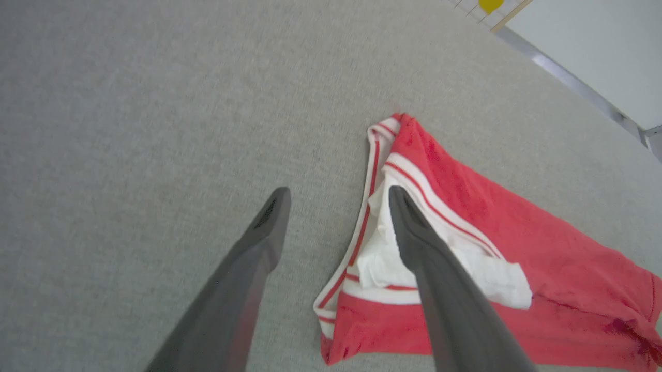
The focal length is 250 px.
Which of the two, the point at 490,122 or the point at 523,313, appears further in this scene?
the point at 490,122

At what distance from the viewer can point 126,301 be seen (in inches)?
5.88

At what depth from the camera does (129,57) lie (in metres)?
0.174

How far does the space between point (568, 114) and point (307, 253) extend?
1.275 ft

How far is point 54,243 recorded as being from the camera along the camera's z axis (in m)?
0.141

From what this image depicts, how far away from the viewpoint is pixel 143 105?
0.169m

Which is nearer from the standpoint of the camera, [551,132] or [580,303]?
[580,303]

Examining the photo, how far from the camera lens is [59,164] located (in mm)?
148

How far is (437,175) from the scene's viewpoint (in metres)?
0.223

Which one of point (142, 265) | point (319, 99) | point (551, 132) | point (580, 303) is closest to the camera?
point (142, 265)

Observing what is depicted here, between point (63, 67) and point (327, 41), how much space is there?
0.635 feet

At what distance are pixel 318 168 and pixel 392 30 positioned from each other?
17.0cm

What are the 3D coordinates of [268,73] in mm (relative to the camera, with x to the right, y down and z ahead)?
(-48, -82, 200)

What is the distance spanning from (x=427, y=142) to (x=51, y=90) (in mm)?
276

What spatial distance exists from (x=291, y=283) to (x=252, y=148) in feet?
0.330

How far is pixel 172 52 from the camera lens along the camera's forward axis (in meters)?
0.183

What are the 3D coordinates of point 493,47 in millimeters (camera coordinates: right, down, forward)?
(204, -161, 307)

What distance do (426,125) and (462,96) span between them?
0.065 metres

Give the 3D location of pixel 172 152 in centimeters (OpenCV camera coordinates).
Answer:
(-10.4, -1.6, 16.8)

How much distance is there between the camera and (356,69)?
22.6 cm

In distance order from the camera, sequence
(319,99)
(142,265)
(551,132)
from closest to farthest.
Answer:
(142,265)
(319,99)
(551,132)

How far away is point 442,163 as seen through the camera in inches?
8.81
